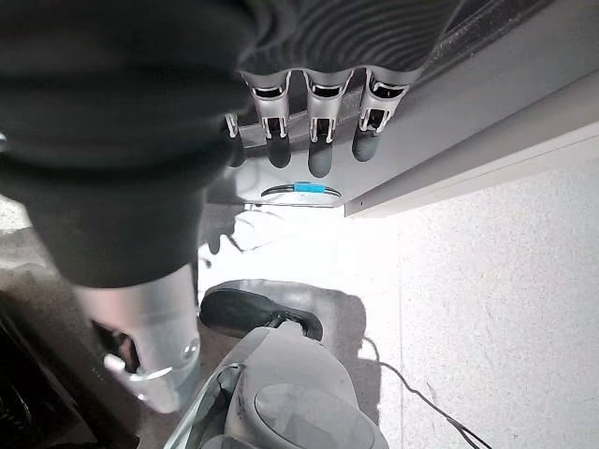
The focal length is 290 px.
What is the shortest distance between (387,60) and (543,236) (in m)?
0.667

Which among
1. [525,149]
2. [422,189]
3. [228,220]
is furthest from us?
[228,220]

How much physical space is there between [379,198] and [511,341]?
0.409 m

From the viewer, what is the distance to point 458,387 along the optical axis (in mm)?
507

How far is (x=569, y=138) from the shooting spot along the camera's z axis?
16.4 centimetres

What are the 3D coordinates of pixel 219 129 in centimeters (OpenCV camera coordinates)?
(-1.4, -2.3, 6.3)

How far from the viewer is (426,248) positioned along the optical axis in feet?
1.699

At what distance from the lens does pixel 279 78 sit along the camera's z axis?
113 mm

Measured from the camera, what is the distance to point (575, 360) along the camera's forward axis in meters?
0.554

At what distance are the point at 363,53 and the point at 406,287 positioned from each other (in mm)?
490

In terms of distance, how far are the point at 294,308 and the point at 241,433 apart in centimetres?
33.6

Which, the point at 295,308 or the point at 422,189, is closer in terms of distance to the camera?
the point at 422,189

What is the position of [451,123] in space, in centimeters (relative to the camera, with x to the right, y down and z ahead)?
(10.3, -7.2, 18.5)

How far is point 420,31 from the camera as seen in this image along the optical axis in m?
0.068

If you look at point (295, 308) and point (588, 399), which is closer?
point (295, 308)

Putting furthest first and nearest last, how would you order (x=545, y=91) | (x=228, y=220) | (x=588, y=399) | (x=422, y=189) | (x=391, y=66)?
(x=588, y=399) → (x=228, y=220) → (x=422, y=189) → (x=545, y=91) → (x=391, y=66)

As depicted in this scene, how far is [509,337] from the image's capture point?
0.531 m

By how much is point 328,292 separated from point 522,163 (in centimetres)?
33.1

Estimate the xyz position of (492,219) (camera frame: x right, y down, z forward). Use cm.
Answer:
(37.8, -3.6, 54.3)

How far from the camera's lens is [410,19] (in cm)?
6.4

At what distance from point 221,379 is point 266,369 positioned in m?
0.030

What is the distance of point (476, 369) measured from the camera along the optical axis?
515 millimetres

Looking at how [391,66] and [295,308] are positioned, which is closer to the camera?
[391,66]
